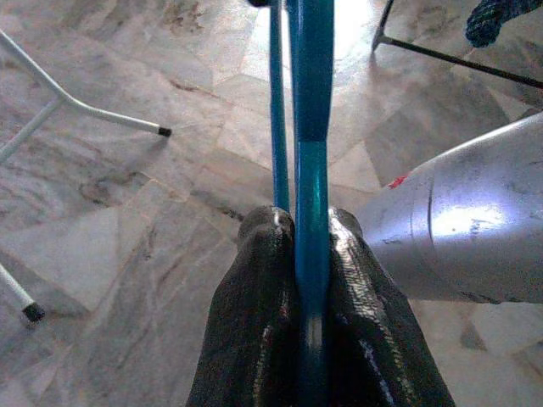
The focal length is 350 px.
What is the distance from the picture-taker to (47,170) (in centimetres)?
82.7

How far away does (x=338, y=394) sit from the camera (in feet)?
0.198

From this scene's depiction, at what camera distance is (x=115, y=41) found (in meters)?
1.036

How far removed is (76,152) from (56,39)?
17.33 inches

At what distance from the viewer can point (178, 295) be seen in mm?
698

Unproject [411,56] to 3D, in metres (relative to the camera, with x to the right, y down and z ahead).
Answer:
(0.421, -0.450, 1.066)

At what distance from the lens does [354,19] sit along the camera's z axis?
1.142 m

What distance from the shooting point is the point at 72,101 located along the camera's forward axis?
0.760 metres

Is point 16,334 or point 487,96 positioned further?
point 487,96

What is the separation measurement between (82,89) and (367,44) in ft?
2.800

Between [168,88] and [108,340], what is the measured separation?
65.2cm

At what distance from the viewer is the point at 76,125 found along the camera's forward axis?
0.885 m

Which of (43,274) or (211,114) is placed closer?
(43,274)

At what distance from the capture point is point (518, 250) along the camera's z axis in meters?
0.159

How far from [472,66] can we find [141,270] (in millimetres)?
1065

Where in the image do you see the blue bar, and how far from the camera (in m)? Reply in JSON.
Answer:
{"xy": [311, 170], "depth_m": 0.067}

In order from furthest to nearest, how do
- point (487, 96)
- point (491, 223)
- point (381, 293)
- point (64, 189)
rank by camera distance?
point (487, 96), point (64, 189), point (491, 223), point (381, 293)

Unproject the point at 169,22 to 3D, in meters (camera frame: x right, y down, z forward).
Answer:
(-0.337, -0.568, 1.089)
